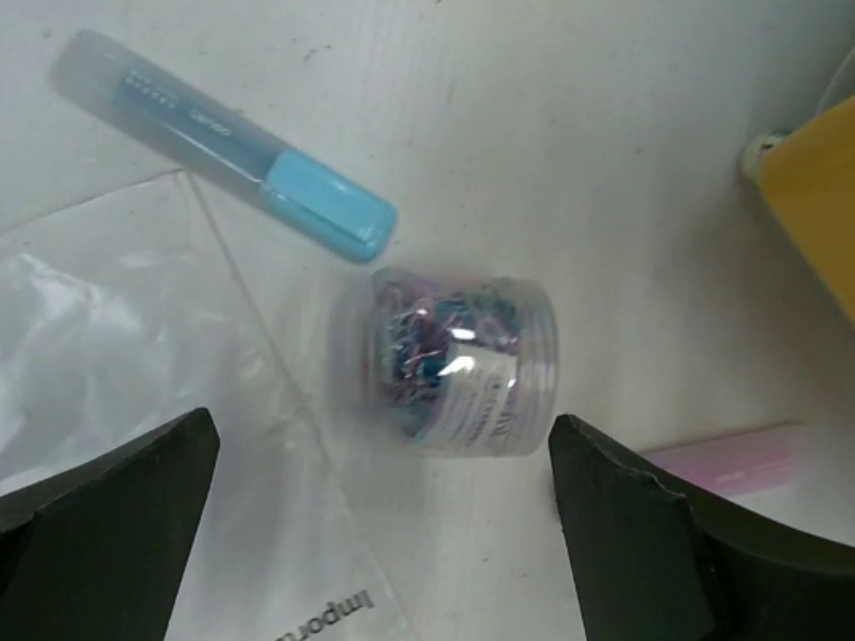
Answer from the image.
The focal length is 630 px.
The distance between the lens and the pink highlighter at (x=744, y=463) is 253 mm.
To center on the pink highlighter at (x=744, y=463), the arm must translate right.
